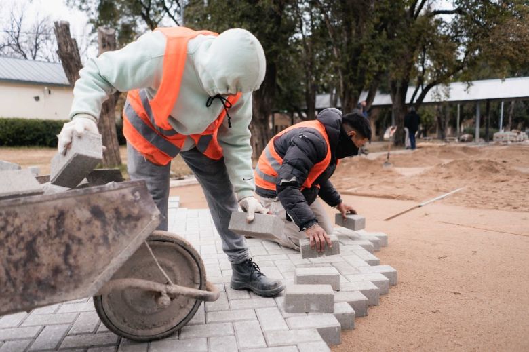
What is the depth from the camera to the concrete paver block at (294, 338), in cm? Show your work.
Edge pixels: (265, 339), (320, 337)
Physical size across the view ~ 30.9 cm
Apparent size = sqrt((320 - 265)**2 + (339 - 337)**2) = 55 px
Focal length ~ 420 px
Distance from the camera = focal length * physical size / apparent size = 420 * 30.9 / 55 = 236.0 cm
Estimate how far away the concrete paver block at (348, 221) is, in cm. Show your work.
Edge pixels: (334, 221), (365, 223)
Physical size across the view ~ 31.5 cm
Apparent size = sqrt((365 - 334)**2 + (223 - 221)**2) = 31 px
Distance from the camera = focal length * physical size / apparent size = 420 * 31.5 / 31 = 426.8 cm
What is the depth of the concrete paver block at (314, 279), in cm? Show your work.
Edge pixels: (294, 279), (339, 279)
Physical size across the view ~ 31.9 cm
Apparent size = 339 - 294 = 45 px
Distance from the camera = focal length * physical size / apparent size = 420 * 31.9 / 45 = 297.7 cm
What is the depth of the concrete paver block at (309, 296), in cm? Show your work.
Edge pixels: (283, 298), (334, 298)
Physical size across the view ~ 31.5 cm
Apparent size = 334 - 283 = 51 px
Distance from the camera = focal length * physical size / apparent size = 420 * 31.5 / 51 = 259.4 cm
